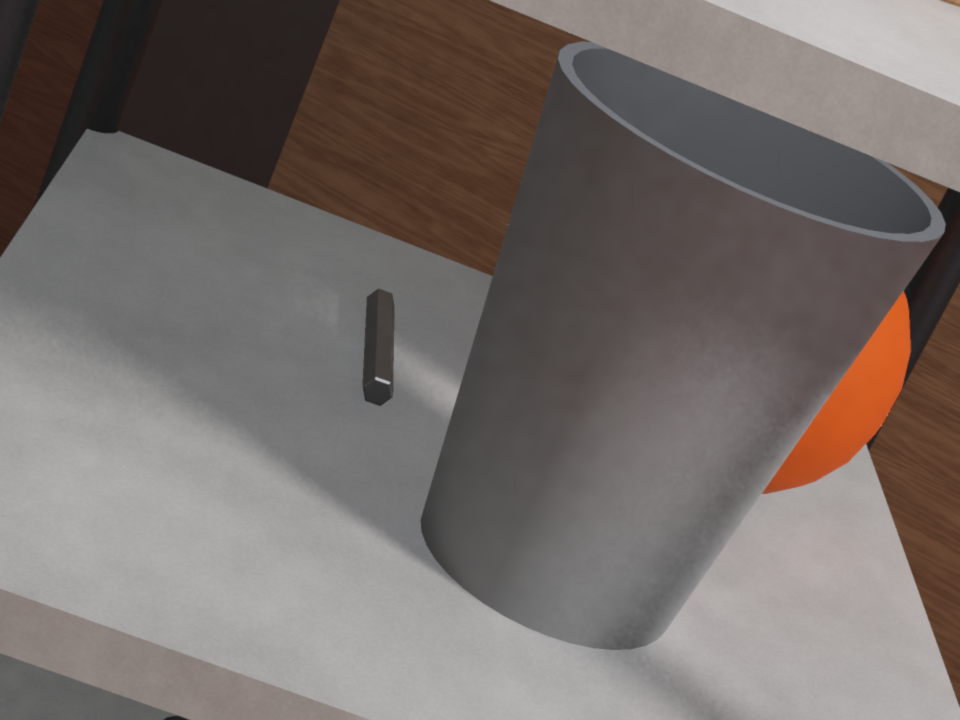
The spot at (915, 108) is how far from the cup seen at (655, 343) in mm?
81 mm
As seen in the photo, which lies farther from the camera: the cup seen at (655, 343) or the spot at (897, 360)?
the spot at (897, 360)
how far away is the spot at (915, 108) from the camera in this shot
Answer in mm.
317 mm
